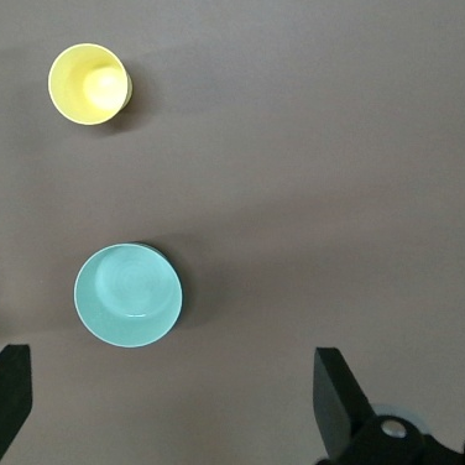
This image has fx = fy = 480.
From the image, the width of the mint-green bowl is estimated at 5 inches.
